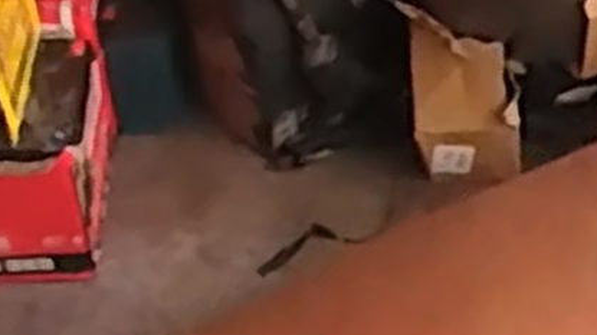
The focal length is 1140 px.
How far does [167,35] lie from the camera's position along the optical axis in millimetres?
1310

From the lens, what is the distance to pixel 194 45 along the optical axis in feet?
4.279

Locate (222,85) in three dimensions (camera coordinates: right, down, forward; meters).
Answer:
(-0.089, -0.095, 1.316)

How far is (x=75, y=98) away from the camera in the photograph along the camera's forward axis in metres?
1.137

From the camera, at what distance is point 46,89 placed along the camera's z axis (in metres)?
1.180

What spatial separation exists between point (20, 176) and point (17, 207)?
0.151 ft

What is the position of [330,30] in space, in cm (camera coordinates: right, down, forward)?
(3.4, -14.8, 123.3)

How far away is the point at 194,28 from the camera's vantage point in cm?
130.2

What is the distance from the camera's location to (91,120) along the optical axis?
1.143 meters

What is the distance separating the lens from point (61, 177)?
110.2cm

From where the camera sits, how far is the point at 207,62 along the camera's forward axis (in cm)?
130.7

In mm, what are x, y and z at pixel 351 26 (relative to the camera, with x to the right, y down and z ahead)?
(57, -152, 1229)

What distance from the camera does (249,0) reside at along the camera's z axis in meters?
1.195
